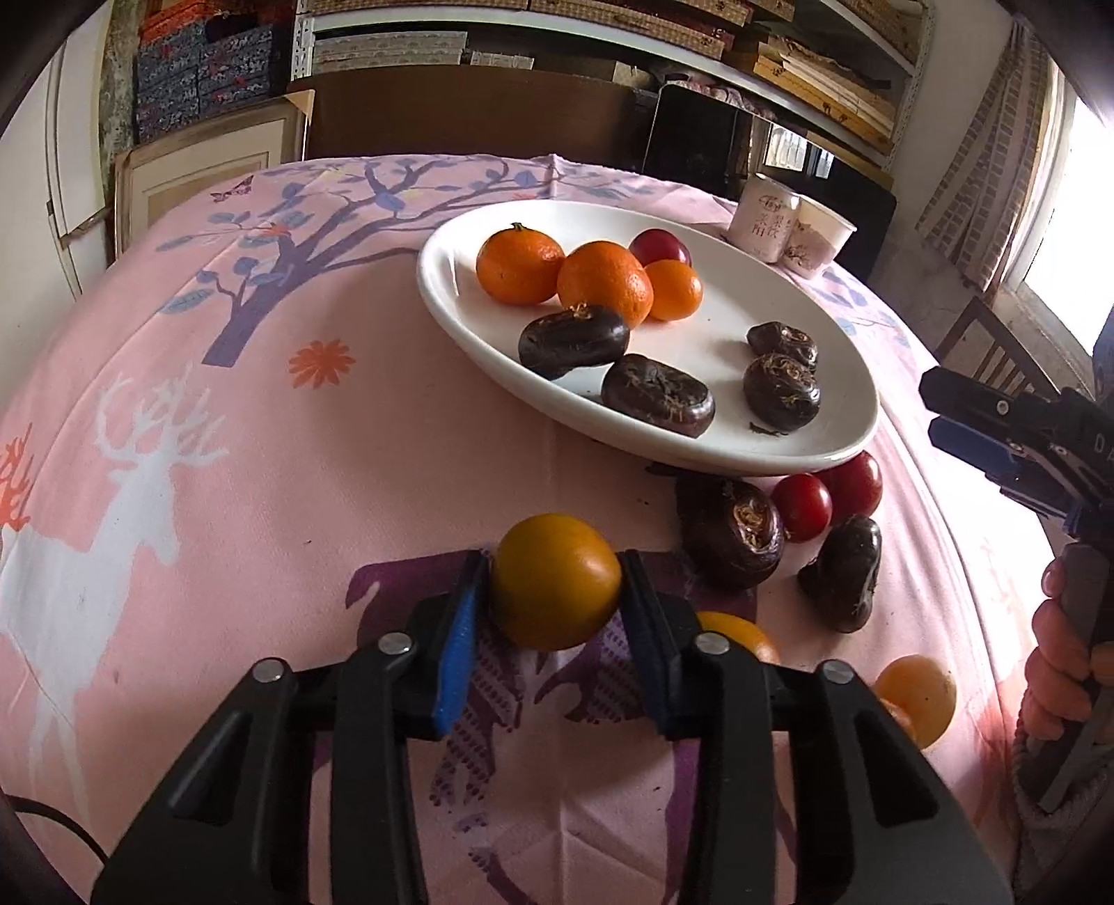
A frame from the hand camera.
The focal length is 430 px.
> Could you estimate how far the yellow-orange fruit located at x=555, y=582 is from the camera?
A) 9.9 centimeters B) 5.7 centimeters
A
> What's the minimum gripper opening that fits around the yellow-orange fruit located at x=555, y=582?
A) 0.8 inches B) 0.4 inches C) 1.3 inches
C
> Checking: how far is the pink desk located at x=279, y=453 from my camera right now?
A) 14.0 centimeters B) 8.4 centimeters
A
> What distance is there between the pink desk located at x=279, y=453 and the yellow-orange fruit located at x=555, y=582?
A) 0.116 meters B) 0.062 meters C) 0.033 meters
A
